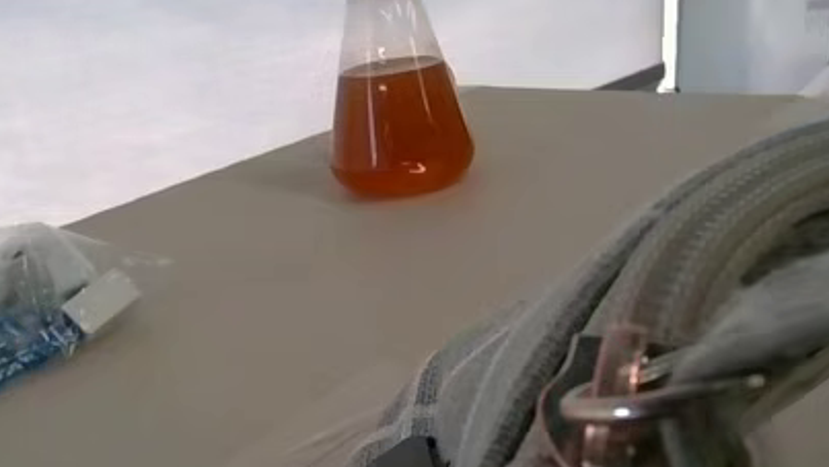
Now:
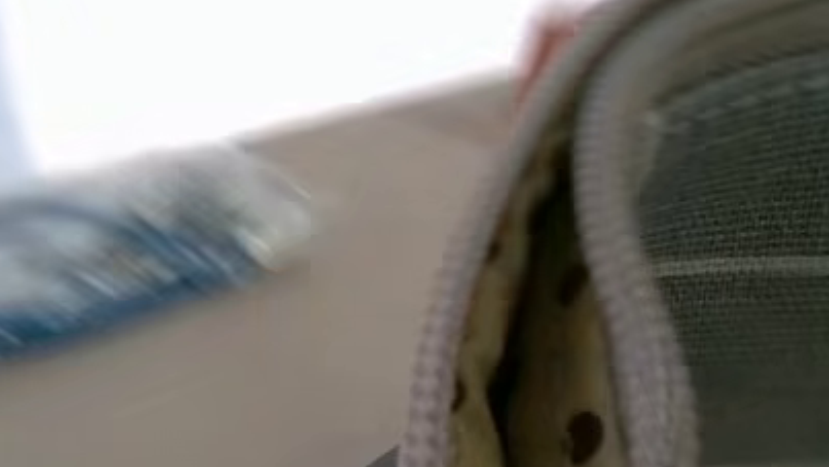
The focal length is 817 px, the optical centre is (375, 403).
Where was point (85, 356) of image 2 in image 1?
out of view
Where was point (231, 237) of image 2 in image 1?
[60, 312]
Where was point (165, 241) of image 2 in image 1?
out of view
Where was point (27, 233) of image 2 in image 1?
out of view
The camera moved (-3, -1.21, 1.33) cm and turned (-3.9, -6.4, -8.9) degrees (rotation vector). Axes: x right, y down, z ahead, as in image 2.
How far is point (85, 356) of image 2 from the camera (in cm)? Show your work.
Match in image 1: out of view, so can't triangulate
Depth by eye ≈ 34.2 cm
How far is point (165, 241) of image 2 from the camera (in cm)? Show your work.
Match in image 1: out of view, so can't triangulate
Depth by eye ≈ 40.2 cm
